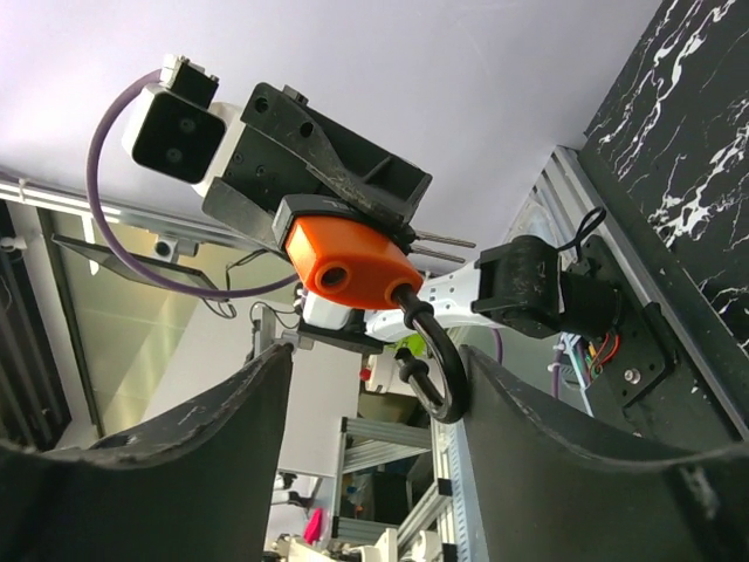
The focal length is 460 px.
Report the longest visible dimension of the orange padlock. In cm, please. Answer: 4.8cm
